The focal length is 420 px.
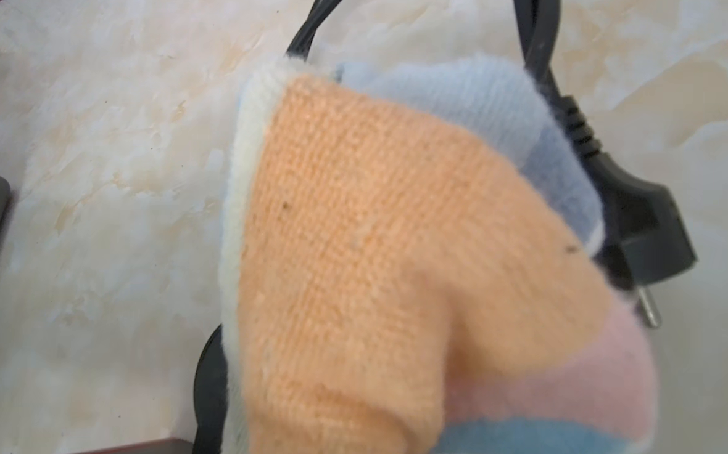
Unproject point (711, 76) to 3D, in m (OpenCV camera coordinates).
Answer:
(0.120, -0.049, 0.162)

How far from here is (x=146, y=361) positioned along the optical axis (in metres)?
0.206

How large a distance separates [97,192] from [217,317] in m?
0.142

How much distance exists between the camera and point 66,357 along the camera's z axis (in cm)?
22.8

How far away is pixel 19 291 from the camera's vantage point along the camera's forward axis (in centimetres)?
26.3

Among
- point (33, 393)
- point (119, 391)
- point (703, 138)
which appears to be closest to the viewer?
point (703, 138)

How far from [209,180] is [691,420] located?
0.223m

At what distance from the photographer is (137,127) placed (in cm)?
27.0

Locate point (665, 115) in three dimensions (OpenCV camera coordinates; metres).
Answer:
(0.106, -0.037, 0.163)

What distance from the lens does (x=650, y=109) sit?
166 mm

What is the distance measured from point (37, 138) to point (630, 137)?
0.398 metres

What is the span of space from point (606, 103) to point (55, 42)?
439 mm

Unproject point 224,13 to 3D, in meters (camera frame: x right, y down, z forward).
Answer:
(-0.097, -0.136, 0.274)

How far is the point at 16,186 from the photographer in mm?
303

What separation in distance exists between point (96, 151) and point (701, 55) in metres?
0.335

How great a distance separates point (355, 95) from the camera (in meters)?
0.063

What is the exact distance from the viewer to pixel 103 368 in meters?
0.215

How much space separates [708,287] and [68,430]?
0.958 feet

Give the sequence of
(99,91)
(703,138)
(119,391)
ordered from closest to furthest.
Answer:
(703,138), (119,391), (99,91)

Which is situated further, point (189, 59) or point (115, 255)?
point (189, 59)

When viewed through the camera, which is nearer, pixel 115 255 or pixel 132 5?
pixel 115 255

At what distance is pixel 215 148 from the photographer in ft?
0.780

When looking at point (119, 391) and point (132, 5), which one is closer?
point (119, 391)
